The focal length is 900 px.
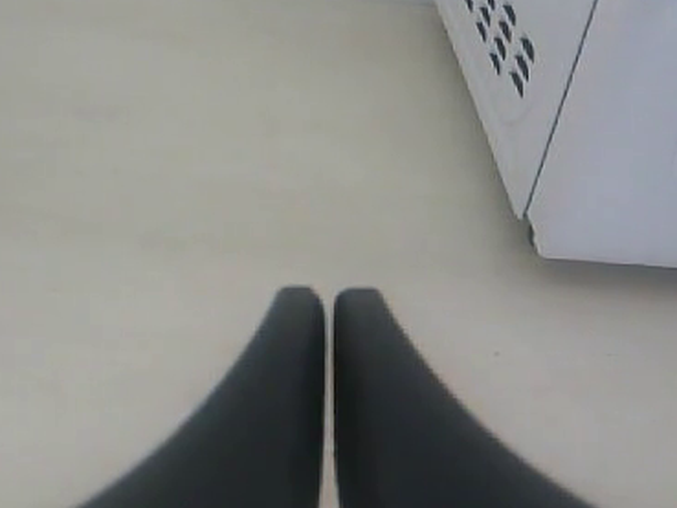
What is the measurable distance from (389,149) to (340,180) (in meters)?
0.05

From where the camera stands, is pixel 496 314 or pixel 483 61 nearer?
pixel 496 314

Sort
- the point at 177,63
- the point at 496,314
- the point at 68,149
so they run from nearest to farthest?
the point at 496,314, the point at 68,149, the point at 177,63

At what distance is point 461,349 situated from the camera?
1.298 ft

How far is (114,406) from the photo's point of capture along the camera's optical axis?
13.69 inches

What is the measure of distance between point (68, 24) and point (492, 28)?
0.914 feet

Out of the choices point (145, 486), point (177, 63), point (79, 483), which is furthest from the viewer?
point (177, 63)

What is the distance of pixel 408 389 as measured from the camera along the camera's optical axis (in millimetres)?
88

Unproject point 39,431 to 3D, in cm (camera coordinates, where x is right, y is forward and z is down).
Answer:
(-10.7, 33.5, 6.3)

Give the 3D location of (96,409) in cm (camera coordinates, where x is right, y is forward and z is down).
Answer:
(-9.0, 34.5, 5.7)

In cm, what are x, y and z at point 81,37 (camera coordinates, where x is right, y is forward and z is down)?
(-16.6, 57.2, -13.9)

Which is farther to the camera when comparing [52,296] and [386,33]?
[386,33]

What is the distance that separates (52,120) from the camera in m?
0.49

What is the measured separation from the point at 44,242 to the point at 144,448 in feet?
0.41

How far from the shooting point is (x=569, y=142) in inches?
15.50

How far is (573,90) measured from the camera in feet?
1.28

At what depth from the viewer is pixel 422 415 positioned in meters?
0.08

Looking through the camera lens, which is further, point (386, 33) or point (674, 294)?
point (386, 33)

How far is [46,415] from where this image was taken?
34.1 cm

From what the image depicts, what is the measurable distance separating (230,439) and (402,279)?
349mm

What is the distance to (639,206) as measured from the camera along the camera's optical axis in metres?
0.41

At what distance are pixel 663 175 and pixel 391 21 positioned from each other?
0.31 m

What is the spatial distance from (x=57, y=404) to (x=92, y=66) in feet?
0.87
